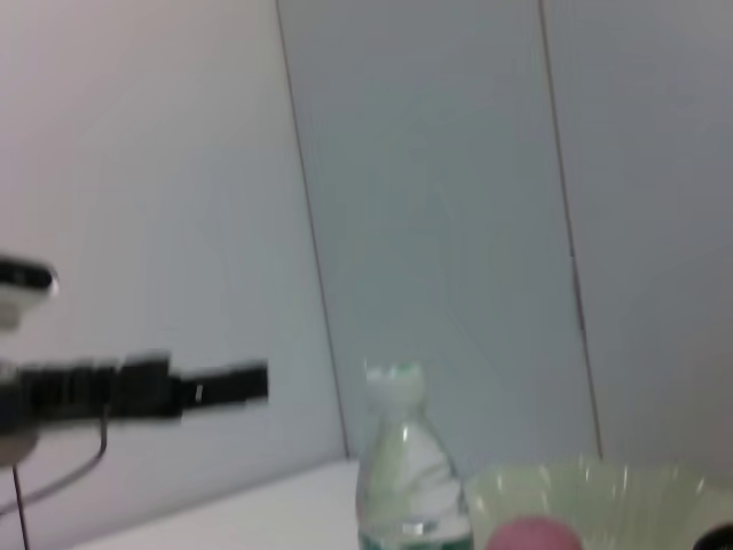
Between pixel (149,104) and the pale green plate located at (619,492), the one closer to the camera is the pale green plate located at (619,492).
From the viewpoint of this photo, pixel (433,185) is 0.710 m away.
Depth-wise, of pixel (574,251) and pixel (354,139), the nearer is pixel (574,251).
